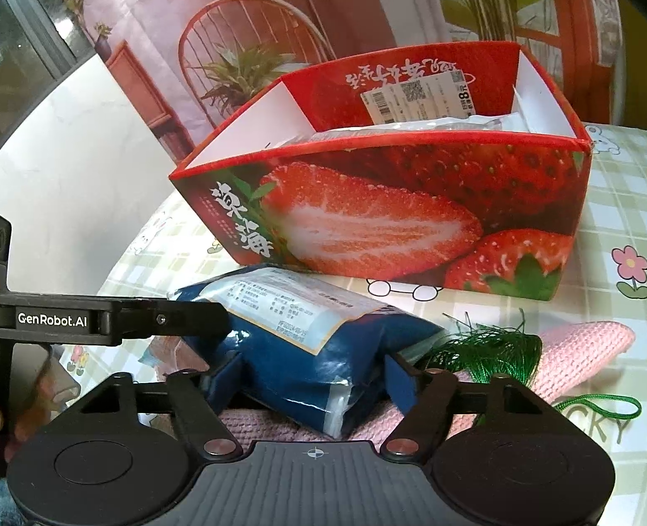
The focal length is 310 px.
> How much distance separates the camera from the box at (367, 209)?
approximately 193 mm
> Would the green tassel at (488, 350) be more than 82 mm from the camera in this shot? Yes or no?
yes
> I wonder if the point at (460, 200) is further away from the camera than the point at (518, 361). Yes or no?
yes
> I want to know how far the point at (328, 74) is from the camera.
approximately 343 mm
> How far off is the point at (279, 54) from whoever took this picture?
approximately 499 mm
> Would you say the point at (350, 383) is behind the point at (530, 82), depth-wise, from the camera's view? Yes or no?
no
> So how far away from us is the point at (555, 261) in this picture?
approximately 154 mm
